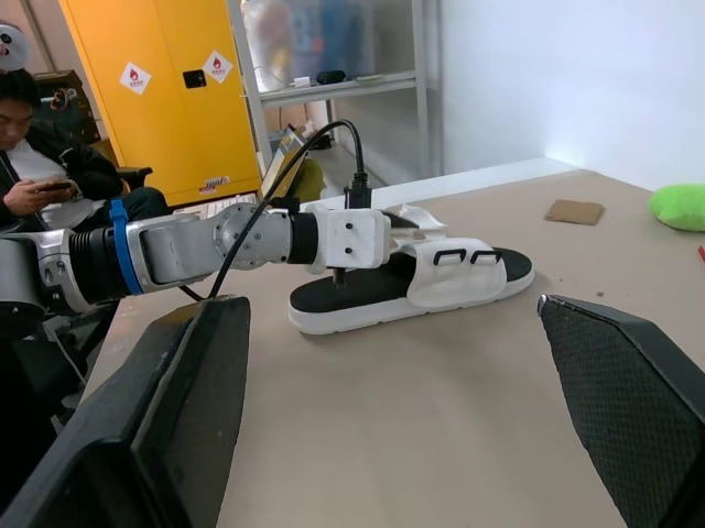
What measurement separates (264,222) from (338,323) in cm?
11.7

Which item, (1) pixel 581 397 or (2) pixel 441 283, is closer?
(1) pixel 581 397

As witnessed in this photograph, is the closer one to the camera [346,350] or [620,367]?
[620,367]

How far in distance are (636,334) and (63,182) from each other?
130.1cm

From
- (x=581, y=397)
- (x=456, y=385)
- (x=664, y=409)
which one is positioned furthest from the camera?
(x=456, y=385)

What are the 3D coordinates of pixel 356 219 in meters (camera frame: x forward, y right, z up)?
(0.346, 0.003, 0.037)

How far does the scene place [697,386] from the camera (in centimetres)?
6.2

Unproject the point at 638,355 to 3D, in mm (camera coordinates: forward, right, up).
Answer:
(69, 47, -15)

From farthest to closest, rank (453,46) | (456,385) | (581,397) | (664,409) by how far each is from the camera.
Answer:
(453,46)
(456,385)
(581,397)
(664,409)

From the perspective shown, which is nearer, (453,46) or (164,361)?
(164,361)

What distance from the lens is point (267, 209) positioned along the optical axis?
1.190ft

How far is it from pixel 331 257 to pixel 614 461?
0.966 feet

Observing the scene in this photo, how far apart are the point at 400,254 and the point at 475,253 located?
7.2 cm

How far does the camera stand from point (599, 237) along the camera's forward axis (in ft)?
1.761

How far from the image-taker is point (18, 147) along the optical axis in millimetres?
1078

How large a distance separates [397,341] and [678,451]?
1.099 feet

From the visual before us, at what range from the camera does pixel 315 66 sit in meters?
1.130

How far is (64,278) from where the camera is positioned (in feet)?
1.032

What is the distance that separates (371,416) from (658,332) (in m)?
0.268

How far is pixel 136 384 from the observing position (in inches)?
2.41

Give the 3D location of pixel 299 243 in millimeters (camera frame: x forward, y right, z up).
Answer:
(364, -45, 18)

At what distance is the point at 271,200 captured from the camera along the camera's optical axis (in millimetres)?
370

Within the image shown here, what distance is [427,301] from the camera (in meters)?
0.413
